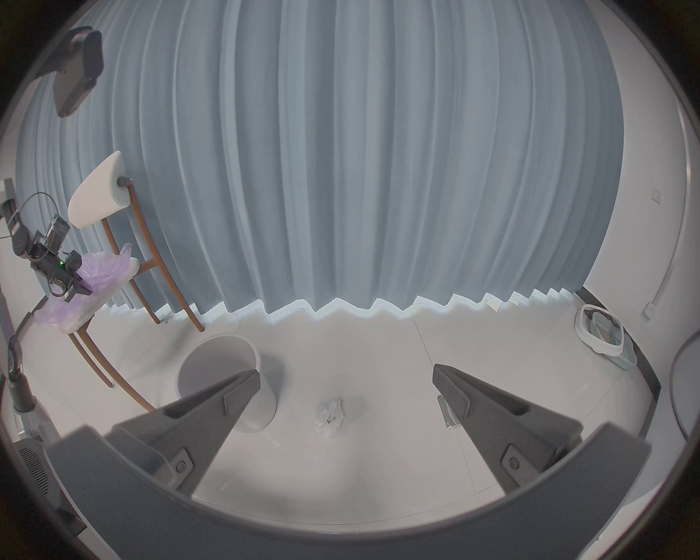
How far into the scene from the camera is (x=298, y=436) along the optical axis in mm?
409

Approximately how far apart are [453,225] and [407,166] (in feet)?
0.889

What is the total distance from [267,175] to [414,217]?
50.4 centimetres

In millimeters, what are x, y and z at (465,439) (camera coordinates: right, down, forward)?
(311, 424, 365)

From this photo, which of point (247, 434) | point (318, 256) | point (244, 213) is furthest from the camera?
point (318, 256)

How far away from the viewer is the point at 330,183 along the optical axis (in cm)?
56.7

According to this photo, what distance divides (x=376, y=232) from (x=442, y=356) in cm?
48.0

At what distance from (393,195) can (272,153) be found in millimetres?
411

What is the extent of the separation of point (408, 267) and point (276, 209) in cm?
52.4

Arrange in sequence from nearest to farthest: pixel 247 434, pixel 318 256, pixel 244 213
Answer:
1. pixel 247 434
2. pixel 244 213
3. pixel 318 256

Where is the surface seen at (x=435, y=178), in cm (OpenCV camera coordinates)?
(26.6, -32.0, 51.5)

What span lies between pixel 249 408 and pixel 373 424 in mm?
319

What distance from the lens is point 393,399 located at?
0.488 metres

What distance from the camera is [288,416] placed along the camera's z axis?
455 mm

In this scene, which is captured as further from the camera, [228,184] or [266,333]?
[266,333]

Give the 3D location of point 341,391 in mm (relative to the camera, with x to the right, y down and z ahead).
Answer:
(-23, 328, 518)

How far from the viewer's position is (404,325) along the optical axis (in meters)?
0.711

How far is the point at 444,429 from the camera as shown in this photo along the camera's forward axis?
0.400 m

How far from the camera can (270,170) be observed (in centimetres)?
52.9

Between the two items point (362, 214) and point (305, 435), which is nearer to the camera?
point (305, 435)

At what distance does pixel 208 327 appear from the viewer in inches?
27.94

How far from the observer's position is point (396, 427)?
0.422 meters

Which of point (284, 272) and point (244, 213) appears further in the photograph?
point (284, 272)
